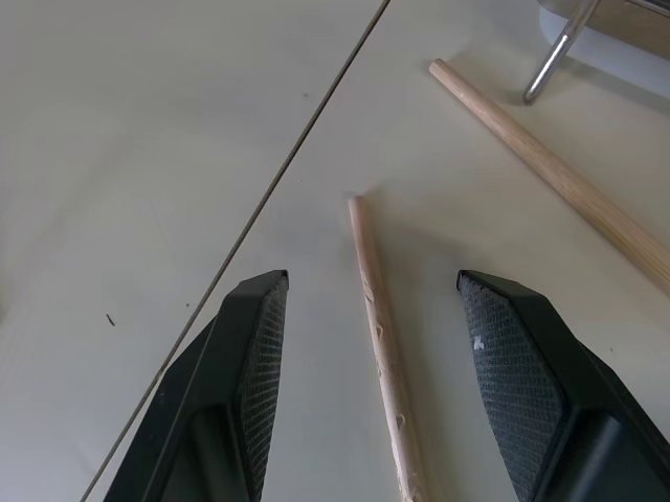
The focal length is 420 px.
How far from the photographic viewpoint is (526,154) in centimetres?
10.4

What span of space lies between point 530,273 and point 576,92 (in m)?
0.048

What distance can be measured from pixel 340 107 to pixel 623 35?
0.069 m

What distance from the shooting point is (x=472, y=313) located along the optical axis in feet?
0.328

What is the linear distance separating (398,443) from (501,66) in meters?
0.101

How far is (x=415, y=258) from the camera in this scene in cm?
10.8

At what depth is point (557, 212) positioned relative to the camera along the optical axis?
10.2 centimetres

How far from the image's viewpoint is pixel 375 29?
12.0cm

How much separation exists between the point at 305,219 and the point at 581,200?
0.230 ft

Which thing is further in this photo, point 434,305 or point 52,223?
point 52,223

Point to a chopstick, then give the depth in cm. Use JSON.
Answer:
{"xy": [382, 346], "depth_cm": 10.4}

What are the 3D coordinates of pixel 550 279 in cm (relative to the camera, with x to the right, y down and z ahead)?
(5.1, 0.7, 9.9)

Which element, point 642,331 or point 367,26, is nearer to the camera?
point 642,331

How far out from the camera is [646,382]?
9.1cm

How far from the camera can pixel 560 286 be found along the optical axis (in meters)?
0.098

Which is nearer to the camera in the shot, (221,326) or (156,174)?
(221,326)

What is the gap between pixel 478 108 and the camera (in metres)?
0.109

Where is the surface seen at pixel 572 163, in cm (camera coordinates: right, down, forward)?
(5.8, -2.2, 10.2)
